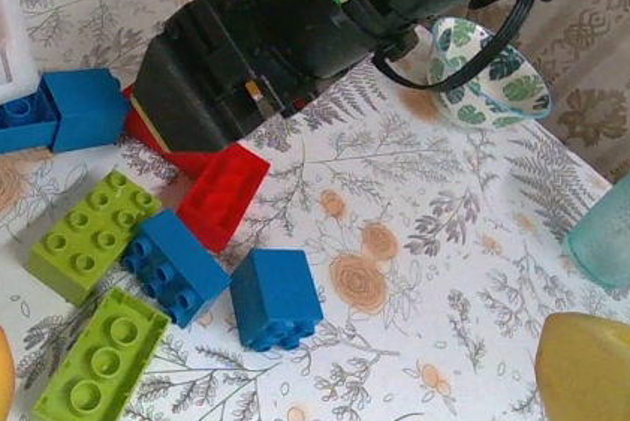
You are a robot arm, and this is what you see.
If a tool must reach the blue lego at pixel (276, 300) from the side not facing the blue brick at pixel (178, 273), is that left or right, from the camera's view?
right
If the camera wanted to lean toward the green brick at pixel (83, 403), which way would it lean, left or right?
left
Which word, right or left, makes 'the blue brick at pixel (178, 273) is not to the ___ of the gripper' true from the camera's view?
right
If a card slides sideways across the lens and the blue lego at pixel (276, 300) is still visible after the green brick at pixel (83, 403) is hidden, which side did the card come from, left or right?
left
